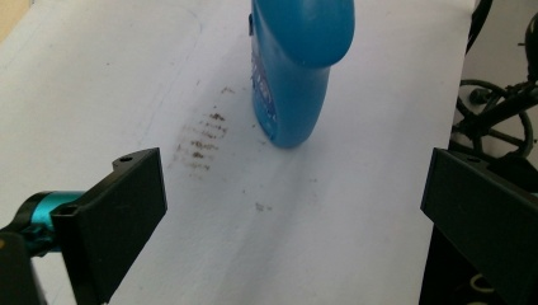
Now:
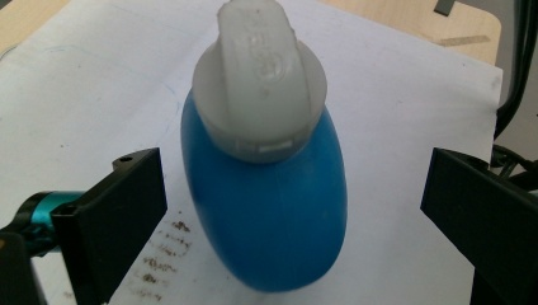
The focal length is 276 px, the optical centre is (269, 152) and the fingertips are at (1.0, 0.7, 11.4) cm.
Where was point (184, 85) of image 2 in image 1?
[206, 10]
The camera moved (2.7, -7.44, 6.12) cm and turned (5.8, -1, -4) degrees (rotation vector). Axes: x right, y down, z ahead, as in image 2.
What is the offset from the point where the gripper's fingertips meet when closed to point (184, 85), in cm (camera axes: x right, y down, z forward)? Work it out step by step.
In image 1: (206, 10)
Lens distortion: small
Corrected for the turn = (206, 10) rotated by (-5.8, 1, 4) degrees = (222, 40)
Parallax in y = 40 − 85 = -45 px
Pixels from centre = 40 − 152 = -112 px
Depth = (focal length × move down − pixels from centre × move ahead) / parallax = (276 × (-7.44) − (-112) × 6.12) / (-45) = (-2053.44 − (-685.44)) / (-45) = -1368 / (-45) = 30.4 cm
Right of the camera = (x − centre x) × depth / focal length = (184 − 269) × 30.4 / 276 = -9.4 cm
Down from the camera = (y − centre y) × depth / focal length = (85 − 152) × 30.4 / 276 = -7.4 cm
Offset = (right, down, depth) − fingertips = (-9.4, -7.4, 30.4) − (1.0, 0.7, 11.4) = (-10.4, -8.1, 19.0) cm
Between the fingers? no
